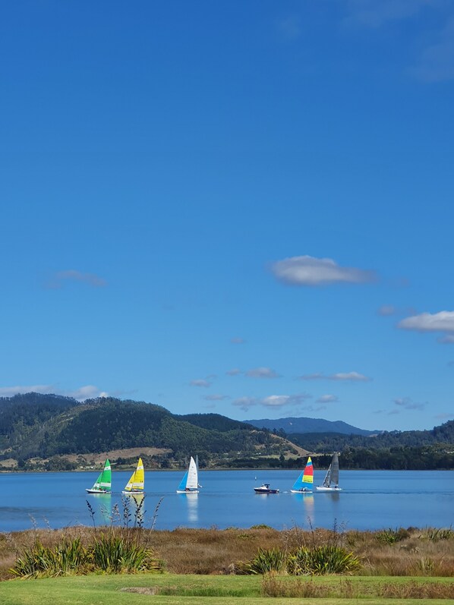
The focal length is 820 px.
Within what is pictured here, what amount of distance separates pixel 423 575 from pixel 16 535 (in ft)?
63.8

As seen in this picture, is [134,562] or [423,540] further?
[423,540]

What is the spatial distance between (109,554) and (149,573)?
1075 mm

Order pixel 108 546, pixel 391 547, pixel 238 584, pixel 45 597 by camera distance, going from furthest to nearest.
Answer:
1. pixel 391 547
2. pixel 108 546
3. pixel 238 584
4. pixel 45 597

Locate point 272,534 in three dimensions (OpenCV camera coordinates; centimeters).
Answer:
(186, 939, 3344)

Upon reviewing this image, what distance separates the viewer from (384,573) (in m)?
20.0

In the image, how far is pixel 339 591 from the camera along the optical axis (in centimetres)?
1555

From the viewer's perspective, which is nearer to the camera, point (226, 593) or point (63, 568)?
point (226, 593)

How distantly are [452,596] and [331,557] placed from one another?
19.6ft

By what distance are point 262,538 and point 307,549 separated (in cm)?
1019

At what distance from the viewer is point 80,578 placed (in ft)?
59.0

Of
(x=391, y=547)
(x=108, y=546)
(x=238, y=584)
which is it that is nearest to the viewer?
(x=238, y=584)

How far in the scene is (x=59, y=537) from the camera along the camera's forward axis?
27.8 metres

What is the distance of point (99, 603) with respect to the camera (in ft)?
44.9

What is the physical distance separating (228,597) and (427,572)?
258 inches

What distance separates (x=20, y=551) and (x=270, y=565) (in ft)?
26.0

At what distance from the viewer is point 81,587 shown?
16.0 metres

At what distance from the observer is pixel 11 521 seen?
78938 mm

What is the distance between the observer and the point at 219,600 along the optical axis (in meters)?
14.3

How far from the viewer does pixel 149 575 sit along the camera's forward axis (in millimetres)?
18781

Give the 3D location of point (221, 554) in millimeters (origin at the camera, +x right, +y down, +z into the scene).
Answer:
(-175, 7728, 25281)

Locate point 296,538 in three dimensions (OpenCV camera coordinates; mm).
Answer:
(2255, 7664, 26766)

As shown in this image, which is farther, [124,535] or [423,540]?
[423,540]
